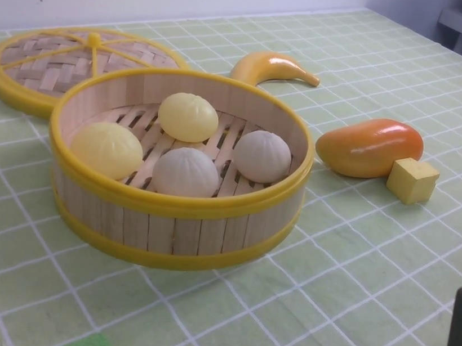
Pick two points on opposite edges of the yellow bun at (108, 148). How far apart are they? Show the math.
Physical size ≈ 5.3 cm
Edge pixels: (81, 129), (138, 168)
Apparent size = √((138 − 81)² + (168 − 129)²) = 69 px
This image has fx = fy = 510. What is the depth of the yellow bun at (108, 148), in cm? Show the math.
Distance = focal length × physical size ÷ apparent size = 510 × 5.3 ÷ 69 = 39.2 cm
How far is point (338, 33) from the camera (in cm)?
92.7
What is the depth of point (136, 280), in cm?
37.5
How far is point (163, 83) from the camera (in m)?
0.520
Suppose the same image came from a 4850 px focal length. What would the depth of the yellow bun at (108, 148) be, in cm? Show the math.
Distance = focal length × physical size ÷ apparent size = 4850 × 5.3 ÷ 69 = 372.5 cm
